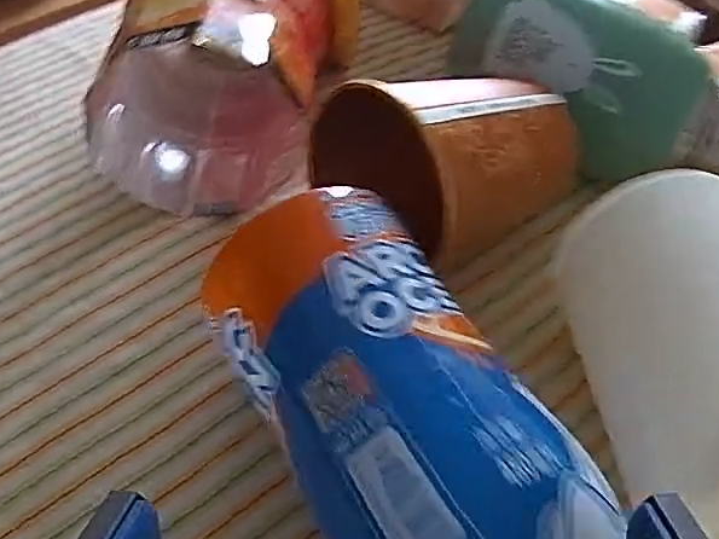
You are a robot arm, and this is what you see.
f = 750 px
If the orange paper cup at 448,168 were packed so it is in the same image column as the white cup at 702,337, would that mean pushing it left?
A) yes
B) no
B

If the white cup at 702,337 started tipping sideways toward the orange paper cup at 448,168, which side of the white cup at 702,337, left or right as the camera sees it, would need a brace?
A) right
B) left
B

